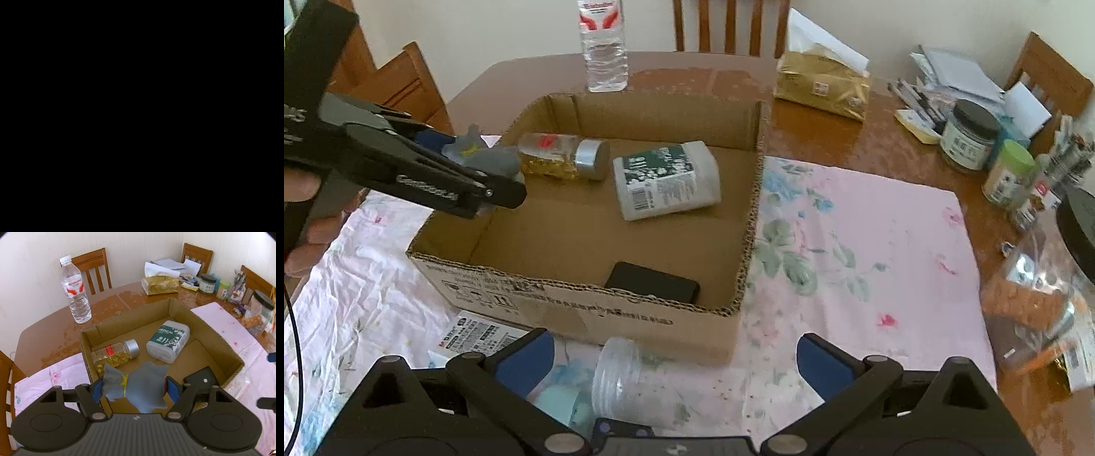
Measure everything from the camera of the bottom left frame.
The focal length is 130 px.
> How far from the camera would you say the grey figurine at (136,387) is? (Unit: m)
0.121 m
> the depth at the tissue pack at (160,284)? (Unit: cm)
43.5 cm
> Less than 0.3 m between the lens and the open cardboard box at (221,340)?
Yes
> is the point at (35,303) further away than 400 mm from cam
Yes
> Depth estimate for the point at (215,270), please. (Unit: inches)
36.2 in
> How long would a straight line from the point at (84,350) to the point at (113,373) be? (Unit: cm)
12.7 cm
